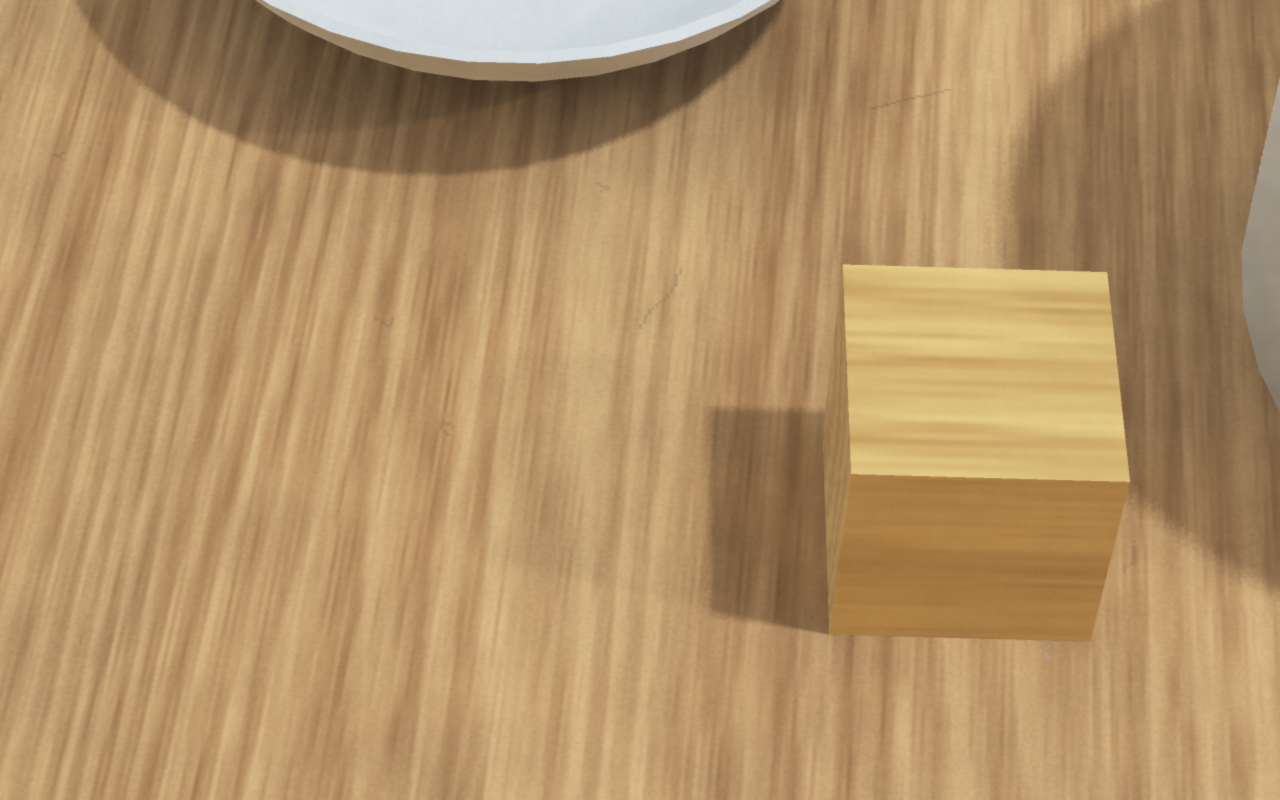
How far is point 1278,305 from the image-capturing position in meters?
0.57

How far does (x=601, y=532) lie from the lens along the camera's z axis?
55.4cm

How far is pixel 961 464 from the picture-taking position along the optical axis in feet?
1.67

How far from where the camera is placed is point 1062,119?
24.45 inches

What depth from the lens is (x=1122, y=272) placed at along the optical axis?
0.60m

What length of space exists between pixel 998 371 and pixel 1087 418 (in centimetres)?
1.7

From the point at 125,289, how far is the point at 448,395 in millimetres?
64

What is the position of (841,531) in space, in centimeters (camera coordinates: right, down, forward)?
(3.3, 2.1, 52.3)

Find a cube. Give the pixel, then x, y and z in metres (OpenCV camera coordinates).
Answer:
(972, 453), at (0.053, 0.009, 0.511)

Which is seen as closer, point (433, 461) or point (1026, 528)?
point (1026, 528)

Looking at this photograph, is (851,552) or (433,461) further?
(433,461)

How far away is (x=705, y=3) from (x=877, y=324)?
0.391 ft

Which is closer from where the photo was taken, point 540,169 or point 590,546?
point 590,546

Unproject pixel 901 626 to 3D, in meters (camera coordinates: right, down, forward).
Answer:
(0.044, 0.038, 0.540)

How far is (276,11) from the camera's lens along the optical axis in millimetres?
588

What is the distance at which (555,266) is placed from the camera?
59.3 cm

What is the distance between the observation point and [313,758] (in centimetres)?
52.3

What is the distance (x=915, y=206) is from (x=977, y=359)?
0.09 m
